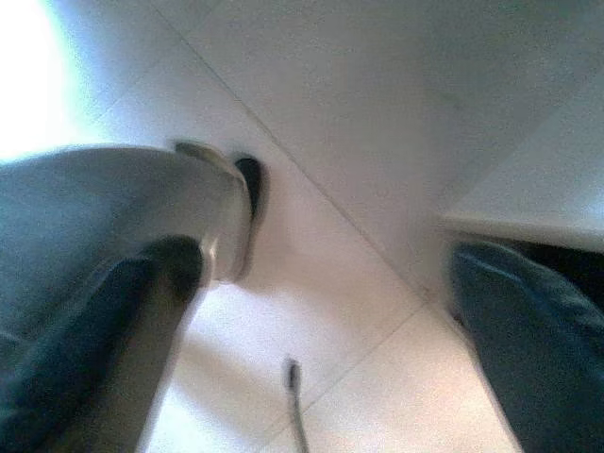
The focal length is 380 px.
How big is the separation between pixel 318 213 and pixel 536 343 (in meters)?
0.561

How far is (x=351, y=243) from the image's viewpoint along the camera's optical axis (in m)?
0.633

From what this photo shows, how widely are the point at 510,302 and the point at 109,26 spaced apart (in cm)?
71.3

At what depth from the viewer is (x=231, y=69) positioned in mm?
606

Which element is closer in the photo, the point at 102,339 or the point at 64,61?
the point at 102,339

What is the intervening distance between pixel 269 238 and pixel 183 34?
35.2 centimetres

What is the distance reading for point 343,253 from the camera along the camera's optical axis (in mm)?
634

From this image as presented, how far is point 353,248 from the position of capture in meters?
0.633

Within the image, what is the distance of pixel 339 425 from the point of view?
0.660m

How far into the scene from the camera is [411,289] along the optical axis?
0.640 meters

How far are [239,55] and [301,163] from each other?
0.198 metres

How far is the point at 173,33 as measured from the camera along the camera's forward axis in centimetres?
60.3

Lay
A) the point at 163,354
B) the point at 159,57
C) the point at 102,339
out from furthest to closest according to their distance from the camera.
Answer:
the point at 159,57
the point at 163,354
the point at 102,339

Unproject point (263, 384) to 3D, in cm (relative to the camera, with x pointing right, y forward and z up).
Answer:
(-6.6, 65.3, -27.8)

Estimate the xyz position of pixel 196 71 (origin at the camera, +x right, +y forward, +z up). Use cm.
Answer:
(-16.8, 60.6, 24.0)

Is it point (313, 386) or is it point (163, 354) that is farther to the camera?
point (313, 386)

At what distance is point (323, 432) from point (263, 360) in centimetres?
16.5

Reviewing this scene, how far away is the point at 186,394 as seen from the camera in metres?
0.655

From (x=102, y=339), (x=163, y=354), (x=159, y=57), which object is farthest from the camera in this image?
(x=159, y=57)

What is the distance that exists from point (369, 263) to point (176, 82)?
428 millimetres

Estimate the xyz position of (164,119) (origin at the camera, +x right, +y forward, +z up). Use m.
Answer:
(-0.220, 0.610, 0.164)

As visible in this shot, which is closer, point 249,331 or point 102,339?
point 102,339

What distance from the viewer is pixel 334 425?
2.165ft
